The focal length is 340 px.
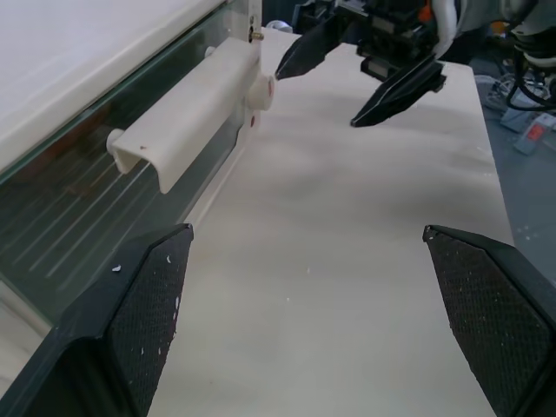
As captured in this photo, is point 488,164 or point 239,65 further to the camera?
point 488,164

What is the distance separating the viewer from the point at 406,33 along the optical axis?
0.778ft

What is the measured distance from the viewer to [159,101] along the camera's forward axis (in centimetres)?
18.1

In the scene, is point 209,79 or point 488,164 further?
point 488,164

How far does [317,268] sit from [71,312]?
9.80 inches

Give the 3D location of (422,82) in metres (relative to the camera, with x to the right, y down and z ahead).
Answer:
(0.101, -0.090, 0.238)

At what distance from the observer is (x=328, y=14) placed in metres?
0.268

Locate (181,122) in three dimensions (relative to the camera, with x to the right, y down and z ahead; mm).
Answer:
(-49, -44, 174)

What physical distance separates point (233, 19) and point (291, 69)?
0.057 m

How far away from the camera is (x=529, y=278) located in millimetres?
67

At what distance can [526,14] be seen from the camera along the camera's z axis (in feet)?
0.875

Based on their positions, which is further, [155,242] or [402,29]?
[402,29]

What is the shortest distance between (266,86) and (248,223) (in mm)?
126

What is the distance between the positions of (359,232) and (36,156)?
0.260 m

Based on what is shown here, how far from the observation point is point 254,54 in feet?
0.794

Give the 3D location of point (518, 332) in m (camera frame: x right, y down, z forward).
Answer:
(0.045, 0.023, 0.064)

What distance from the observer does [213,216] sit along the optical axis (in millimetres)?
326

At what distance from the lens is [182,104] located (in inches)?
7.20

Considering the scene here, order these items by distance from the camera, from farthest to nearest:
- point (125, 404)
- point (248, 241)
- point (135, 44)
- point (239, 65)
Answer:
point (248, 241) > point (239, 65) > point (135, 44) > point (125, 404)

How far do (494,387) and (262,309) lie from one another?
21.2 centimetres

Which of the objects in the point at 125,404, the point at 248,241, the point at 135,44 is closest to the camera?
the point at 125,404

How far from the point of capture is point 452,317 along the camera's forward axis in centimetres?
8.7
